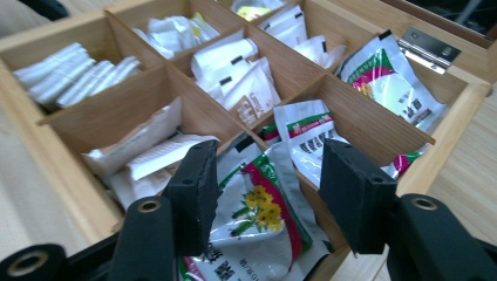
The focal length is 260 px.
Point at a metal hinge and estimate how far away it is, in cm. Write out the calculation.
Pixel: (421, 47)
Edge pixels: (421, 62), (433, 37)
Span in pixels = sqrt((433 - 421)^2 + (62 - 37)^2) = 28 px
Actual span: about 1.9 cm
Distance = focal length * actual span / span in pixels = 260 * 1.9 / 28 = 17.6 cm
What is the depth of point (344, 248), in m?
0.105
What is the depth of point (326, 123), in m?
0.158
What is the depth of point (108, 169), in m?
0.149
